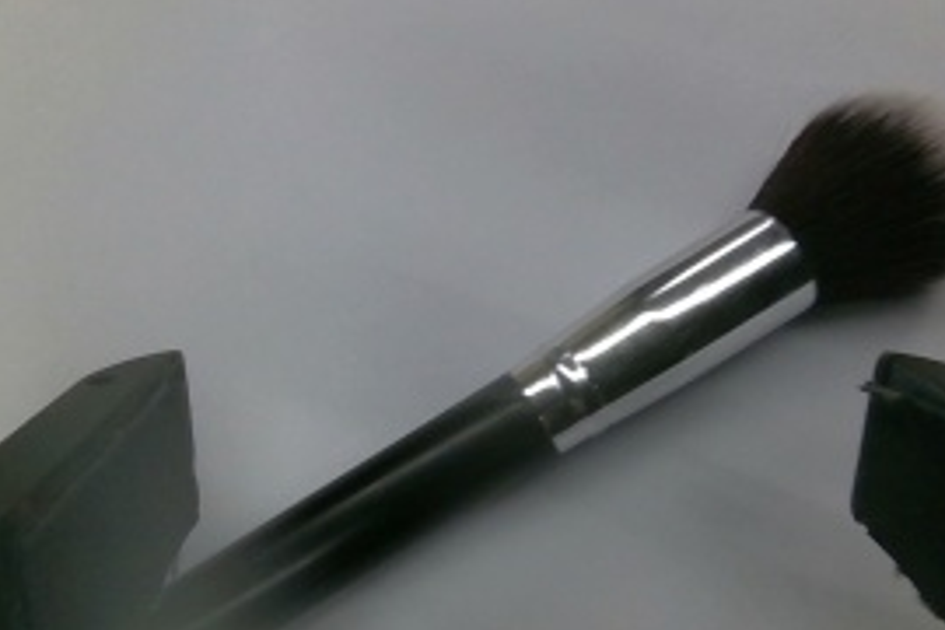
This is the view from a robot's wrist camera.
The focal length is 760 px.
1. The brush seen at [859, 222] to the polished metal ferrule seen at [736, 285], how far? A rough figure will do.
Approximately 2 cm
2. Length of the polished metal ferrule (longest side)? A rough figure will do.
Approximately 5 cm
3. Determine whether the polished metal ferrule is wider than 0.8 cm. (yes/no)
Yes
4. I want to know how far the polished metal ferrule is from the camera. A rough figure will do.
Approximately 13 cm
